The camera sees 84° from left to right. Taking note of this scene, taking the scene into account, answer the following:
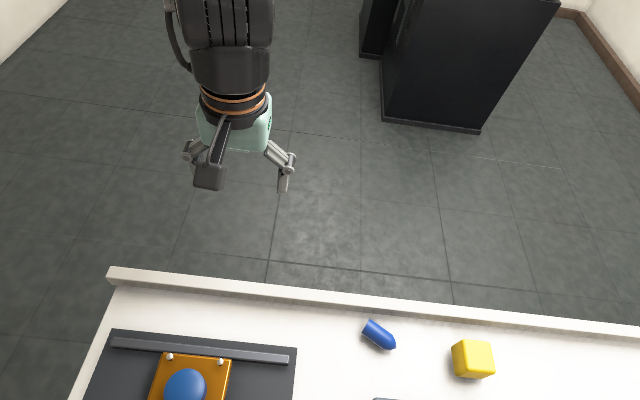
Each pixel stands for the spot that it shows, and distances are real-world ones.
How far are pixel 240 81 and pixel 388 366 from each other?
449mm

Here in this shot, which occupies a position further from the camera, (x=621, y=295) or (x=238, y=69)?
(x=621, y=295)

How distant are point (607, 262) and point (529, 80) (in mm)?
1555

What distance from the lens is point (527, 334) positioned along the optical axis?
23.13 inches

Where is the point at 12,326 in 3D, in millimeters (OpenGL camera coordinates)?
(-1139, -469, -1321)

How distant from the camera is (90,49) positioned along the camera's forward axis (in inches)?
91.66

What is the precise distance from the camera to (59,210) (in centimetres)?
162.2

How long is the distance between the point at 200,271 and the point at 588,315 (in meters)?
1.758

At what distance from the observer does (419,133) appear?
2.231m

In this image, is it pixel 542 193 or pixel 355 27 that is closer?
pixel 542 193

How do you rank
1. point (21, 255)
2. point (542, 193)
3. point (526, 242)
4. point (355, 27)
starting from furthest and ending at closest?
1. point (355, 27)
2. point (542, 193)
3. point (526, 242)
4. point (21, 255)

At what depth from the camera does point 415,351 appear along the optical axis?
55.0cm

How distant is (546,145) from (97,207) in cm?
261.3

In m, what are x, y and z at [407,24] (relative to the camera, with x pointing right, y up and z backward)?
(0.459, 0.921, -1.871)

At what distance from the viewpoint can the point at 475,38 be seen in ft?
5.884

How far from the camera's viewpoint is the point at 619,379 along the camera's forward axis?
1.845 feet

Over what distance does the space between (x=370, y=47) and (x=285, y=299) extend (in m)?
2.430

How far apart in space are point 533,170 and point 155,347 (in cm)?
228.4

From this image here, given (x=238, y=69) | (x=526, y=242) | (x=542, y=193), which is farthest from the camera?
(x=542, y=193)

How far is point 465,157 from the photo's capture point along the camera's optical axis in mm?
2152

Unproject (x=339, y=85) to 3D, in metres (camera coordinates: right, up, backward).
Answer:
(0.132, 0.777, -2.422)

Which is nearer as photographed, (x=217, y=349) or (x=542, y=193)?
(x=217, y=349)

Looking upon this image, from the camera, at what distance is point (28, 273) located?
1441 mm
